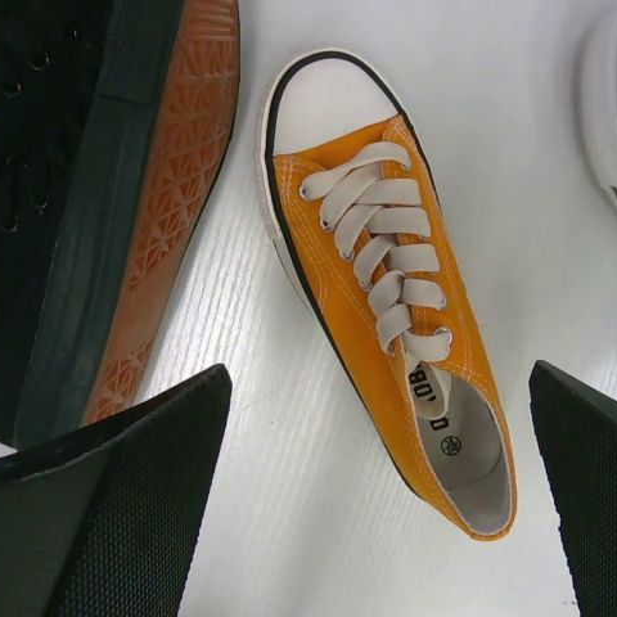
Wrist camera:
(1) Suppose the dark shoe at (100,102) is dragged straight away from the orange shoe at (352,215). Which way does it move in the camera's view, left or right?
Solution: left
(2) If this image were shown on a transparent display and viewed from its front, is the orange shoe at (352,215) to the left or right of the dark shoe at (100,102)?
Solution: right
